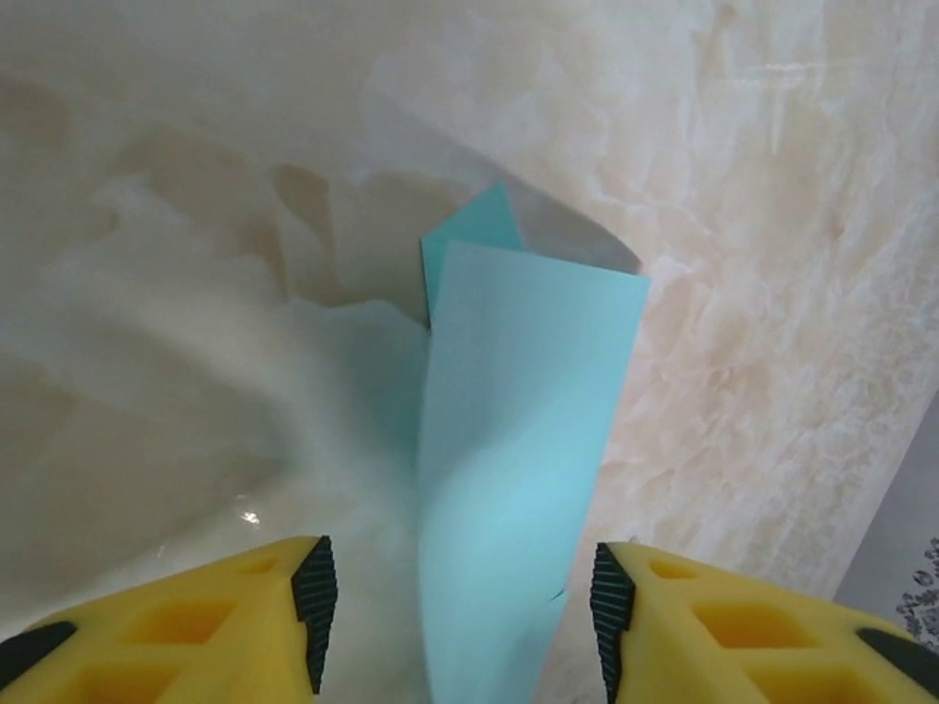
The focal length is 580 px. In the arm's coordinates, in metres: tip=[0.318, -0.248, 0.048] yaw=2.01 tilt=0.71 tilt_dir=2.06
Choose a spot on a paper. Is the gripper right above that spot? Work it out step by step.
Paper: pixel (533, 333)
Going straight down, the gripper lands at: (354, 472)
Offset right in the picture ≈ 0.046 m
Offset up in the picture ≈ 0.020 m
Picture right, in the arm's axes = (cos(yaw), sin(yaw)) = (cos(2.01), sin(2.01)) = (-0.425, 0.905)
Picture up, in the arm's axes = (-sin(yaw), cos(yaw)) = (-0.905, -0.425)
Move = offset right × picture right + offset up × picture up = 0.046 × (-0.425, 0.905) + 0.020 × (-0.905, -0.425) = (-0.038, 0.033) m
Goal = tip + move = (0.318, -0.248) + (-0.038, 0.033) = (0.280, -0.215) m
Length of the move = √((-0.038)² + 0.033²) = 0.050 m
Lined up (within 0.02 m)? 0.050 ≥ 0.02, so no
